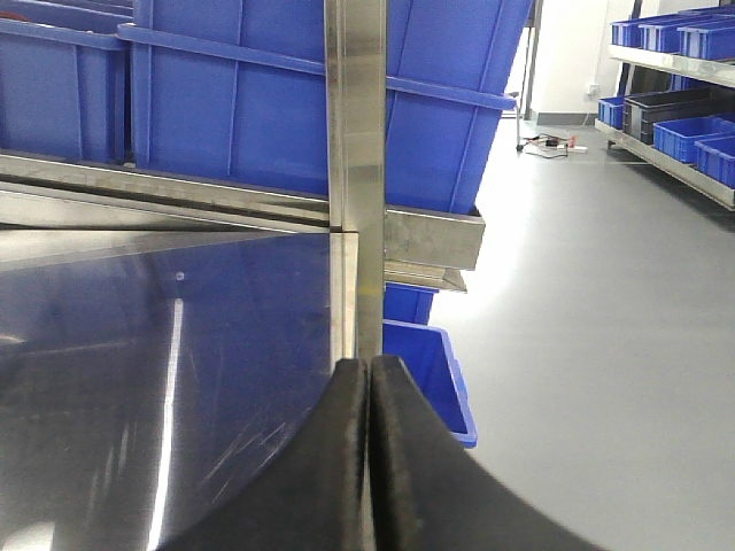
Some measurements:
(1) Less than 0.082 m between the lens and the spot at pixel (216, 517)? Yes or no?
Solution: Yes
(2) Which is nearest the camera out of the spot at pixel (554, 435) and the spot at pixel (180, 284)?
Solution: Should be the spot at pixel (180, 284).
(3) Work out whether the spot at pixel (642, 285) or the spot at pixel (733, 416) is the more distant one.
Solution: The spot at pixel (642, 285) is further.
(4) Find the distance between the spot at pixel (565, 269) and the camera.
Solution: The camera is 2.46 m from the spot at pixel (565, 269).
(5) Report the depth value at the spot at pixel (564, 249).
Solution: 2.67 m, roughly.
